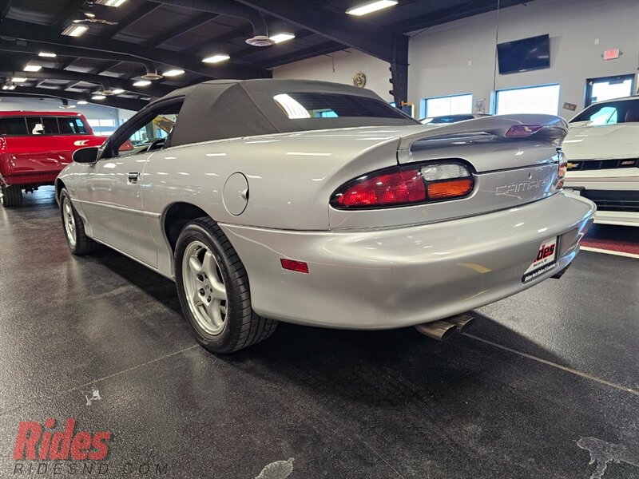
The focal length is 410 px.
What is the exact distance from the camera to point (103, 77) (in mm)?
19938

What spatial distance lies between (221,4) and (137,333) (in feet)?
30.3

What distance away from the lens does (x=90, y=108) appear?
31156mm

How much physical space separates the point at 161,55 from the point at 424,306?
15914mm

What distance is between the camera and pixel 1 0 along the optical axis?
9.45 meters

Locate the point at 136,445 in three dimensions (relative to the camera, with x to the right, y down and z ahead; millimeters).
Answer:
(-616, 697, 1394)

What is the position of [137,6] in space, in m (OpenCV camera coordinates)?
(-4.68, -5.99, 10.62)

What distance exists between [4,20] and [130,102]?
16.8 meters

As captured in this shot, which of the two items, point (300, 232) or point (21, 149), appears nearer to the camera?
point (300, 232)

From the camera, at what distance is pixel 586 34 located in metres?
8.56

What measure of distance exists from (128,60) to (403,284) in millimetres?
15966

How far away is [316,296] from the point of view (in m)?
1.45

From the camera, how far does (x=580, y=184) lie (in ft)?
12.6

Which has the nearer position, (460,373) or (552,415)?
(552,415)

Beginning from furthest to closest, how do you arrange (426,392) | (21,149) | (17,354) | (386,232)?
(21,149) > (17,354) > (426,392) > (386,232)

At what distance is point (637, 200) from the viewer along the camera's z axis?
3.59 m

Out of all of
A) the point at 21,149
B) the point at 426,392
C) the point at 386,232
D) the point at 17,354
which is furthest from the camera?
the point at 21,149

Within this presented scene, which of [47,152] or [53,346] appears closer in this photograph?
[53,346]

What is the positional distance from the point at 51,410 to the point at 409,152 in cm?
165

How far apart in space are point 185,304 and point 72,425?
28.6 inches

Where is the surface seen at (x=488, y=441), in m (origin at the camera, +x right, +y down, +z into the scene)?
(0.56, 0.67, 1.38)

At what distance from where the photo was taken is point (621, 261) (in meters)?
3.34

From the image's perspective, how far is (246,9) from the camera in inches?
389
